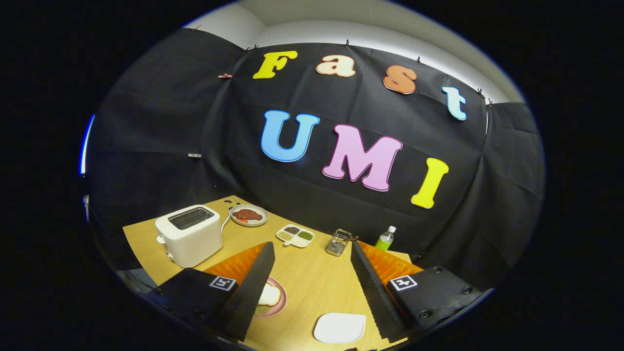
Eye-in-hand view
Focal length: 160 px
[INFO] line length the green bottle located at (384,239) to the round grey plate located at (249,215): 635 millimetres
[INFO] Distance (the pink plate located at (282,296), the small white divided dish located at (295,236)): 351 millimetres
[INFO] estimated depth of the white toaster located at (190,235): 298 millimetres
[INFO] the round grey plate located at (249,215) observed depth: 732 millimetres
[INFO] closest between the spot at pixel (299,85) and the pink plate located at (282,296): the pink plate located at (282,296)
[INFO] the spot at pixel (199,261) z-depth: 330 millimetres
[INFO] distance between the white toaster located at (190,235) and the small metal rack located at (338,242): 554 millimetres
